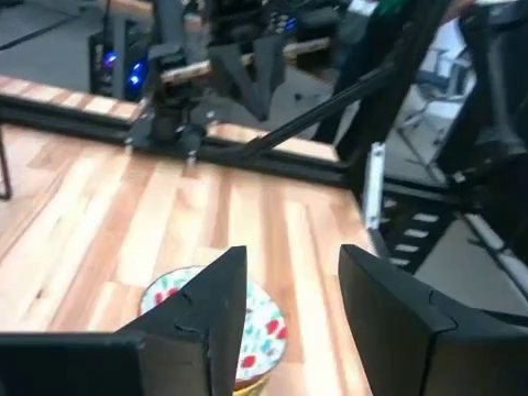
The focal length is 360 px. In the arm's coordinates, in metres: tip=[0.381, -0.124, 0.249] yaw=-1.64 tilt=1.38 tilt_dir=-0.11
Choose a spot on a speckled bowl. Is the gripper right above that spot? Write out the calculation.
Speckled bowl: pixel (260, 329)
Going straight down, the gripper lands: below the image
Error right in the image ≈ 0.024 m
Error up in the image ≈ 0.129 m
Image right, in the arm's axes = (cos(yaw), sin(yaw)) = (cos(-1.64), sin(-1.64)) = (-0.069, -0.998)
Image up, in the arm's axes = (-sin(yaw), cos(yaw)) = (0.998, -0.069)
Move = error right × image right + error up × image up = 0.024 × (-0.069, -0.998) + 0.129 × (0.998, -0.069) = (0.127, -0.033) m
New position = tip + move = (0.381, -0.124) + (0.127, -0.033) = (0.508, -0.157) m
Distance to move = √(0.127² + (-0.033)²) = 0.131 m
Lined up (within 0.02 m)? 0.131 ≥ 0.02, so no
